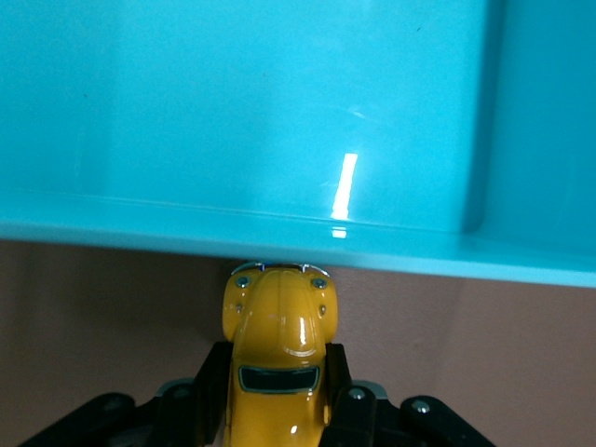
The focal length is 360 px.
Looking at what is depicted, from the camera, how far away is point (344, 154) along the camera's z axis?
7.21 inches

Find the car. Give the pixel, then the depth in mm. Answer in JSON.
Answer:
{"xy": [277, 321], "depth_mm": 130}

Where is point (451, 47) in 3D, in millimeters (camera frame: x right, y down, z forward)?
(80, -95, 190)

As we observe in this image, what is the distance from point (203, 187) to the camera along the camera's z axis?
17.3 centimetres

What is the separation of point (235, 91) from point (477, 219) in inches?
5.62

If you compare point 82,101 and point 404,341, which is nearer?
point 82,101

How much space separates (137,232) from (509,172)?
0.176 m

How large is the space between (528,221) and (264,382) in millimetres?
138

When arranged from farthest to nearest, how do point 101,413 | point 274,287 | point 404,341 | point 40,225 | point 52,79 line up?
point 404,341, point 52,79, point 274,287, point 101,413, point 40,225

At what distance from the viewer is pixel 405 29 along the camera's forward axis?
7.31 inches

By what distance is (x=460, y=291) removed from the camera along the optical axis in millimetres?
197

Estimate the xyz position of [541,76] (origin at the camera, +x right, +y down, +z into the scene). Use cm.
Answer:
(11.3, -7.1, 16.8)

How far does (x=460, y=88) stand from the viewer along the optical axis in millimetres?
191

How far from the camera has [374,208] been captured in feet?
0.611

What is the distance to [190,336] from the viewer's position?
0.589 ft

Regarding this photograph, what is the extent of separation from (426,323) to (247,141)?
0.444 ft

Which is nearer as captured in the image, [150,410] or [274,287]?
[150,410]

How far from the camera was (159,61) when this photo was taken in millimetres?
170
